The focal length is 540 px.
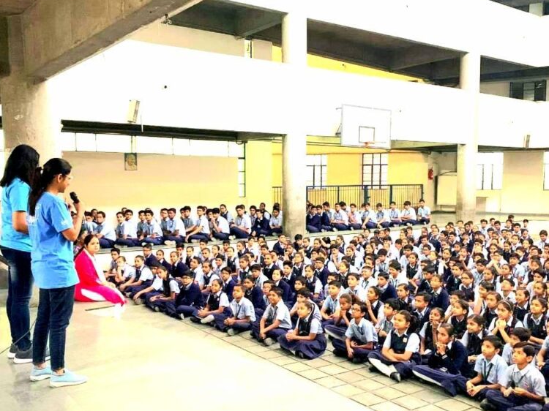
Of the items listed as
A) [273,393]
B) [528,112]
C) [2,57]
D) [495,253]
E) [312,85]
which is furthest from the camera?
[528,112]

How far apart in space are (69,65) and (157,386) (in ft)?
11.1

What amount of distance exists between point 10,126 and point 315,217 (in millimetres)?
8666

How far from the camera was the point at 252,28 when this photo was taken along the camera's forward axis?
44.7 ft

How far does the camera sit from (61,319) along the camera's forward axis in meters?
3.79

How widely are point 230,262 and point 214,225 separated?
332cm

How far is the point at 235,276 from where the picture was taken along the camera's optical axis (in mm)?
7901

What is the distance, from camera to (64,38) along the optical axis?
16.2ft

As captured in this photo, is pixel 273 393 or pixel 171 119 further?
pixel 171 119

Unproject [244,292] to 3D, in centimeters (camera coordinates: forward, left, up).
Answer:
(711, 39, -116)

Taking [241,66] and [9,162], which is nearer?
[9,162]

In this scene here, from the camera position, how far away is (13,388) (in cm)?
395

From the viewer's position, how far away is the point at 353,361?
17.8 ft

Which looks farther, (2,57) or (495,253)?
(495,253)

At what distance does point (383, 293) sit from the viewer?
7.25 metres

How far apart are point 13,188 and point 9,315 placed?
3.53ft

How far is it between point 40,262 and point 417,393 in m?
3.21

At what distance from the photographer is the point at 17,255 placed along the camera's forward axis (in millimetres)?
4213

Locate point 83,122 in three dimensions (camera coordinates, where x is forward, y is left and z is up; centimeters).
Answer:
(1162, 404, 175)

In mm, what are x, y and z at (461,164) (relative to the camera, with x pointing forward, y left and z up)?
(16418, -5777, 1270)

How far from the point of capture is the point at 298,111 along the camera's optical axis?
12522 millimetres

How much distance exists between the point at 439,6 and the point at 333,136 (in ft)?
17.5

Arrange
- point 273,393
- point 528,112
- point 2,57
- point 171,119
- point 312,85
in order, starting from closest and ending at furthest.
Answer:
point 273,393 → point 2,57 → point 171,119 → point 312,85 → point 528,112
